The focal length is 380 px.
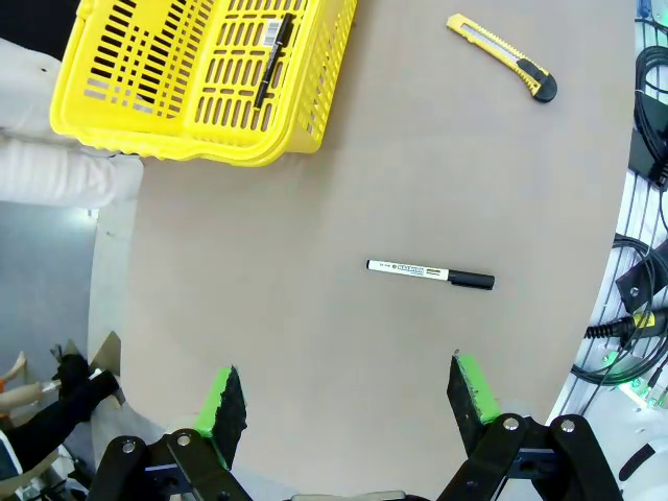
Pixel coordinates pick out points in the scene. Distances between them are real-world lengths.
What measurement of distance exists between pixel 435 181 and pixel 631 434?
0.447m

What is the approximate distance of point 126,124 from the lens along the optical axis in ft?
1.151

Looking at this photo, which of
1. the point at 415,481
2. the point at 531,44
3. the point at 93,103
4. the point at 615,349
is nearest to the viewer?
the point at 93,103

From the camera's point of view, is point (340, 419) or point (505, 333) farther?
point (340, 419)

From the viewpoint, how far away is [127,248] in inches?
61.11

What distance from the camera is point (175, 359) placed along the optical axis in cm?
48.8

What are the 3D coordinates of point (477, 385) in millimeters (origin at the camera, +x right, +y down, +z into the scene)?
(48, 44, 115)

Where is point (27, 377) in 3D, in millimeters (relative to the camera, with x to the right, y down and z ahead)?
(-2160, 882, 1942)

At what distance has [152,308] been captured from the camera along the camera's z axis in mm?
488

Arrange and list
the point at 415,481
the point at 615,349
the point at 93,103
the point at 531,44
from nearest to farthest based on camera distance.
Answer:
the point at 93,103 < the point at 531,44 < the point at 415,481 < the point at 615,349

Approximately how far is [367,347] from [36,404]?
2031mm

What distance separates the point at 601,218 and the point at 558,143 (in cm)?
9.7

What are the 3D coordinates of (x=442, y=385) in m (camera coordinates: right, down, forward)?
(0.126, 0.152, 0.404)

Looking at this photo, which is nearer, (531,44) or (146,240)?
(531,44)

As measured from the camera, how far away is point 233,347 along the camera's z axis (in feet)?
1.518

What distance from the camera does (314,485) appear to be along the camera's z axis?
1.497 feet

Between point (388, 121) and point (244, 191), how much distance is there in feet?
0.609

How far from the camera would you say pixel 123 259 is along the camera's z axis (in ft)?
5.127

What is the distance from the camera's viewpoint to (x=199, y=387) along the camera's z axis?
48.3 centimetres

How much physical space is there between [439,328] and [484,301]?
58mm

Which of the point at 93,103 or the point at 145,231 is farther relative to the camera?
the point at 145,231

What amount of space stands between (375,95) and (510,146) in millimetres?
159

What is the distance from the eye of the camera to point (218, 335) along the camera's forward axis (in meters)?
0.466
